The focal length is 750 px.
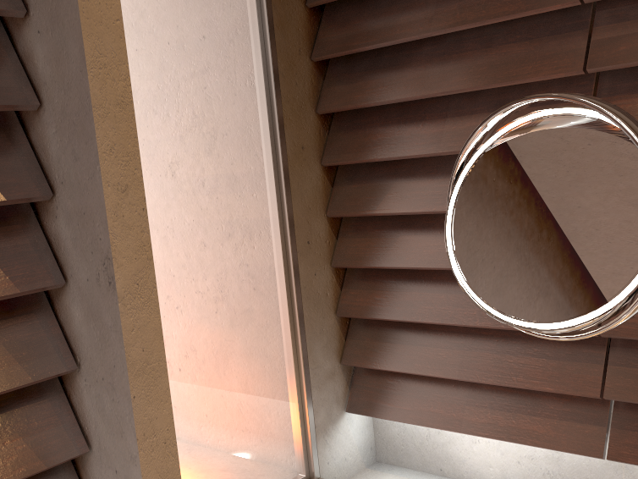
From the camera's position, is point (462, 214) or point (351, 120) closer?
point (462, 214)

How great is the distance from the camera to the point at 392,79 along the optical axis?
2568mm

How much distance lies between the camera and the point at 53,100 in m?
1.55

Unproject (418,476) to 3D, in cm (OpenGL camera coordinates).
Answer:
(38, -91, -286)

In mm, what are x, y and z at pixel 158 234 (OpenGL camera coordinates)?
(-481, 14, -2240)

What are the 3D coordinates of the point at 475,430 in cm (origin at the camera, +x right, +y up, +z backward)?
(53, -64, -251)

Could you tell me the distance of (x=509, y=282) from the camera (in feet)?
1.88

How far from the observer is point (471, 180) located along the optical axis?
61 centimetres

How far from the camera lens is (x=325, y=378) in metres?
2.79

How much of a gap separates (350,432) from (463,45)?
4.89 ft

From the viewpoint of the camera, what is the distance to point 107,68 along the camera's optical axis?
4.89ft

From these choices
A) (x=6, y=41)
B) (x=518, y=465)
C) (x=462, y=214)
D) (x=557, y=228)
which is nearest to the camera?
(x=557, y=228)

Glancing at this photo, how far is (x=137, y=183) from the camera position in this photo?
154cm

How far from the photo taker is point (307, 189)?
272 cm

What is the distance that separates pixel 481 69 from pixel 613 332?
2.89 ft

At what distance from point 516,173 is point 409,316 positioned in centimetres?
207

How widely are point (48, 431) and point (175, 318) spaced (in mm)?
718

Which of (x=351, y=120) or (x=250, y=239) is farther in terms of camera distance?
(x=351, y=120)

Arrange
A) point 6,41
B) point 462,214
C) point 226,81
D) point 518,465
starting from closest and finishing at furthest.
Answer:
1. point 462,214
2. point 6,41
3. point 226,81
4. point 518,465

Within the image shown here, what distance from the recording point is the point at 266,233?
8.53 ft

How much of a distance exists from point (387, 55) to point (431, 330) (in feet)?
3.20

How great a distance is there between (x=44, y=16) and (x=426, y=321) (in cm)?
158
